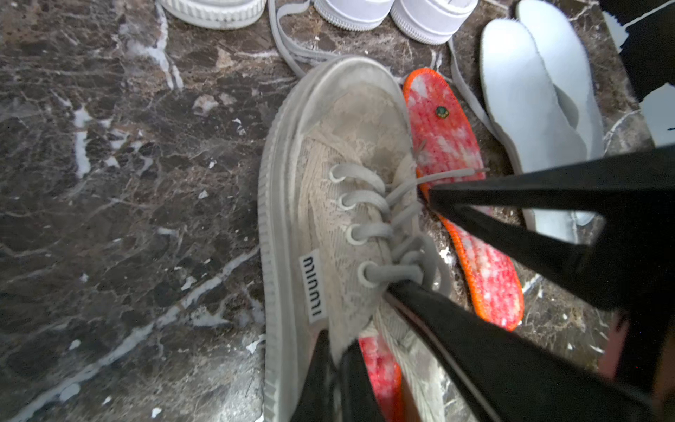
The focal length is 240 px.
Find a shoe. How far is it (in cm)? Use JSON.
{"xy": [230, 16], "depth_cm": 16.3}
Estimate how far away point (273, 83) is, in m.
0.18
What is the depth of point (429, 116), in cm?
21.5
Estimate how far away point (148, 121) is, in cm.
15.0
